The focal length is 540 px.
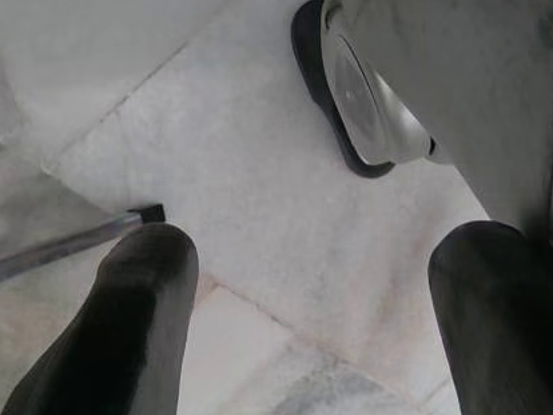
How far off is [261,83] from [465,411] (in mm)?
495

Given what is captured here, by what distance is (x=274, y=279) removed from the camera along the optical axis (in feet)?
1.97

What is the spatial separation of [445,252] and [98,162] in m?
0.52

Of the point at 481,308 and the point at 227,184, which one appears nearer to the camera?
the point at 481,308

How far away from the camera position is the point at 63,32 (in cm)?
53.8

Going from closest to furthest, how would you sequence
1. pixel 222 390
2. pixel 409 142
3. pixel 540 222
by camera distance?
pixel 540 222, pixel 409 142, pixel 222 390

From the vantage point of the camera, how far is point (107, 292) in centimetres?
7.8

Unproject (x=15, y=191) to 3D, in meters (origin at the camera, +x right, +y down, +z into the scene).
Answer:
(-0.275, -0.016, 0.571)

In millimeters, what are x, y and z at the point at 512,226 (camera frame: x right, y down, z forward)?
(43, 4, 99)

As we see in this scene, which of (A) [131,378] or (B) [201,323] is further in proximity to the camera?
(B) [201,323]

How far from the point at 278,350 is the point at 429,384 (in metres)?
0.18

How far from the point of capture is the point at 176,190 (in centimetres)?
57.7

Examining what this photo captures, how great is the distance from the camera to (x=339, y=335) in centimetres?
61.4

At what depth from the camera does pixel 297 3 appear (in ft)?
1.76

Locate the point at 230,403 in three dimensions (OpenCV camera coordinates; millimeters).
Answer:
(-53, 234, 633)

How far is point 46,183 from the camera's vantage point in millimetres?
571

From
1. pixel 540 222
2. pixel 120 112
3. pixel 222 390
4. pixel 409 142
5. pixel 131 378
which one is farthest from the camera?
pixel 222 390

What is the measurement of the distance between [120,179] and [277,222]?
0.563ft

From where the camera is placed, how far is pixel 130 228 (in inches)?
21.47

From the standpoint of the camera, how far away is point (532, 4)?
0.274 feet

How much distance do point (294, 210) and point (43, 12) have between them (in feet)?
1.04

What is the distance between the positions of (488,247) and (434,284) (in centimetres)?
1.6

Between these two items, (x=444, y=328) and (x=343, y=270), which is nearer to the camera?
(x=444, y=328)
